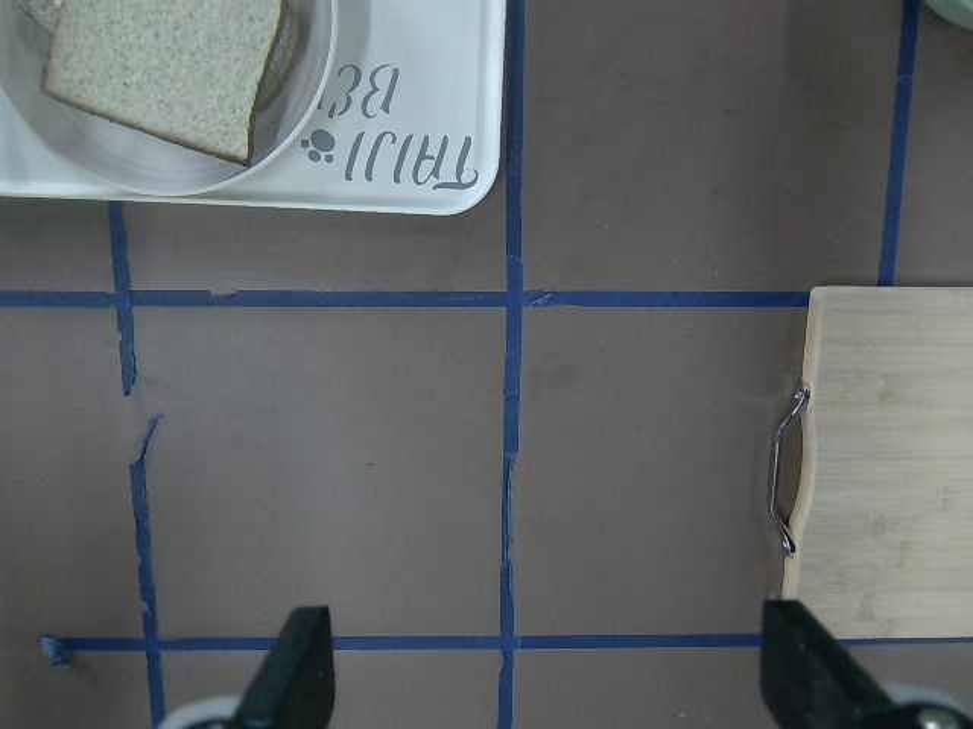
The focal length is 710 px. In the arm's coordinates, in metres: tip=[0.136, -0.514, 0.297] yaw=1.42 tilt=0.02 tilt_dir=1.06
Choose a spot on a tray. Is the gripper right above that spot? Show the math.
Tray: pixel (400, 137)
Going straight down, the gripper lands at: (498, 398)
Gap right in the picture: about -0.056 m
Gap up in the picture: about 0.163 m
Picture right, in the arm's axes = (cos(yaw), sin(yaw)) = (cos(1.42), sin(1.42)) = (0.150, 0.989)
Picture up, in the arm's axes = (-sin(yaw), cos(yaw)) = (-0.989, 0.150)
Move = gap right * picture right + gap up * picture up = -0.056 * (0.150, 0.989) + 0.163 * (-0.989, 0.150) = (-0.170, -0.031) m
Goal = tip + move = (0.136, -0.514) + (-0.170, -0.031) = (-0.034, -0.545) m
Distance to move = sqrt((-0.170)^2 + (-0.031)^2) = 0.173 m
Lined up (within 0.02 m)? 0.173 >= 0.02, so no
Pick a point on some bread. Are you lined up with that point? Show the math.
Bread: pixel (171, 69)
Going straight down, the gripper lands at: (498, 398)
Gap right in the picture: about -0.172 m
Gap up in the picture: about 0.192 m
Picture right, in the arm's axes = (cos(yaw), sin(yaw)) = (cos(1.42), sin(1.42)) = (0.150, 0.989)
Picture up, in the arm's axes = (-sin(yaw), cos(yaw)) = (-0.989, 0.150)
Move = gap right * picture right + gap up * picture up = -0.172 * (0.150, 0.989) + 0.192 * (-0.989, 0.150) = (-0.216, -0.141) m
Goal = tip + move = (0.136, -0.514) + (-0.216, -0.141) = (-0.080, -0.655) m
Distance to move = sqrt((-0.216)^2 + (-0.141)^2) = 0.258 m
Lined up (within 0.02 m)? 0.258 >= 0.02, so no
